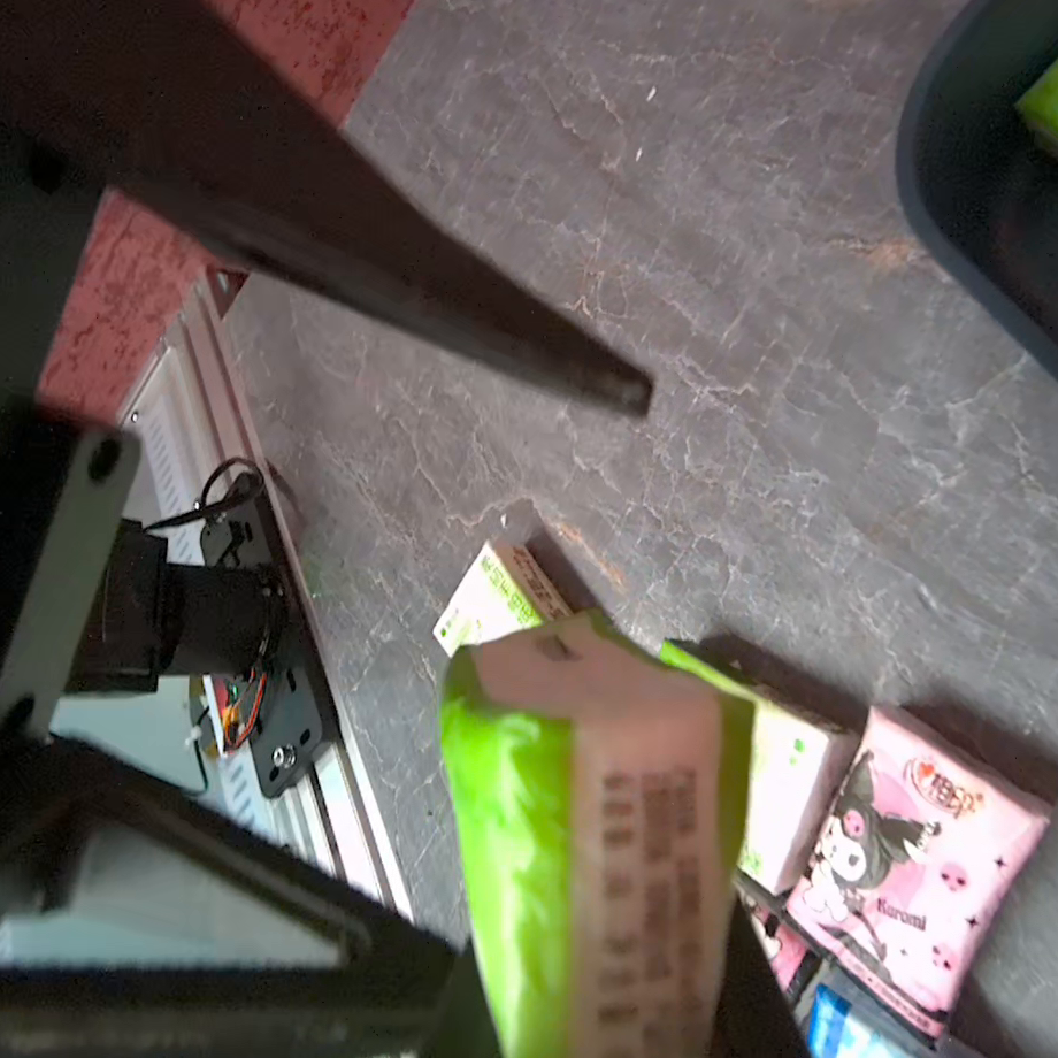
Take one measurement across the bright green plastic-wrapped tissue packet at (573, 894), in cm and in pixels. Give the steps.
Real span ≈ 2.3 cm
Edge pixels: (467, 894), (736, 894)
Apparent span = 736 − 467 = 269 px
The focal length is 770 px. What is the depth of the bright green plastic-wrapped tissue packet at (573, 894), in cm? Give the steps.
Depth = focal length × real span / apparent span = 770 × 2.3 / 269 = 6.6 cm
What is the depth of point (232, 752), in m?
0.490
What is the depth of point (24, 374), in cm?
9.7
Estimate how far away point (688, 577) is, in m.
0.325
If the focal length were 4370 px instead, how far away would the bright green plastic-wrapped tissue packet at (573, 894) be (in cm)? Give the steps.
Depth = focal length × real span / apparent span = 4370 × 2.3 / 269 = 37.4 cm
